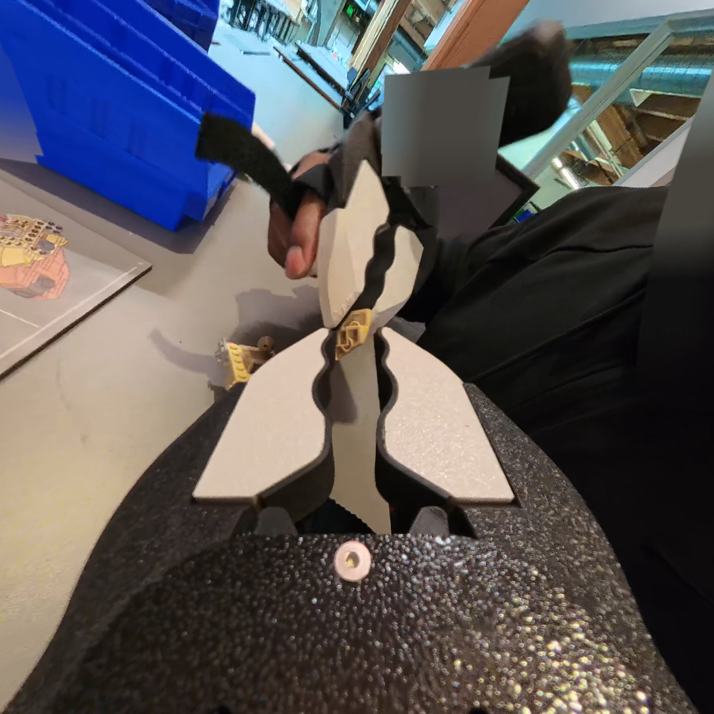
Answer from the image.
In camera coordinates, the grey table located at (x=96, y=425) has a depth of 16 centimetres.
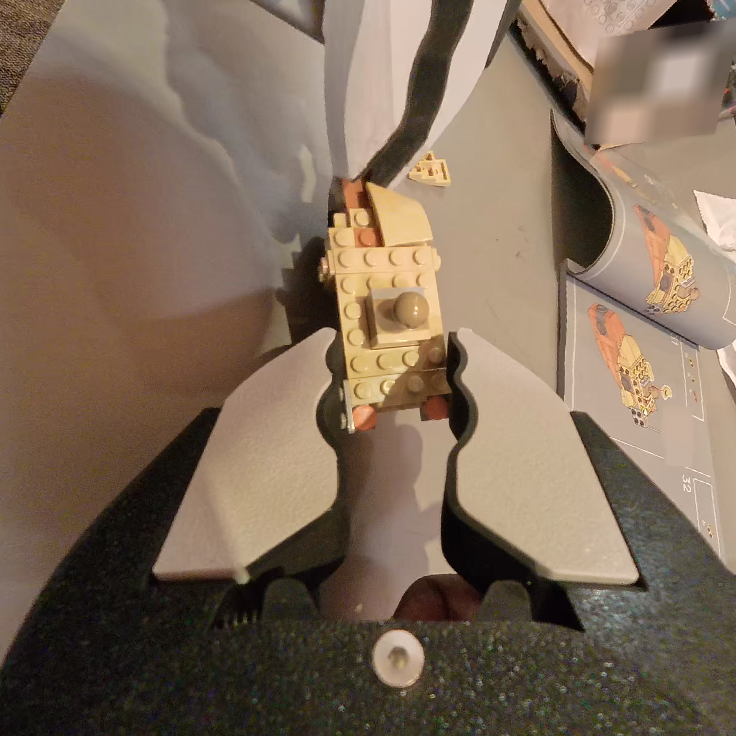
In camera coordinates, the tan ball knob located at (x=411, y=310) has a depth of 11 centimetres.
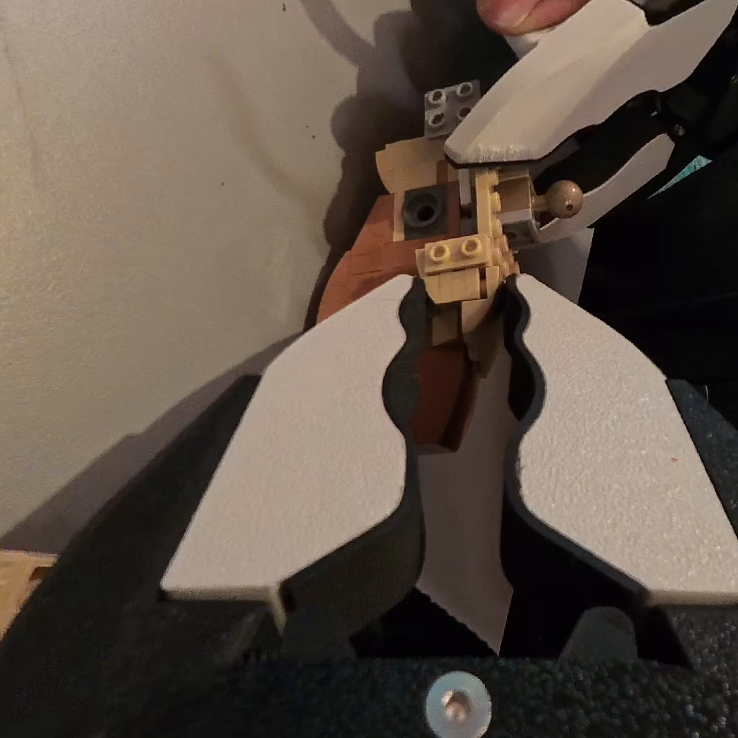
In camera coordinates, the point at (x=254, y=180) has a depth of 15 centimetres.
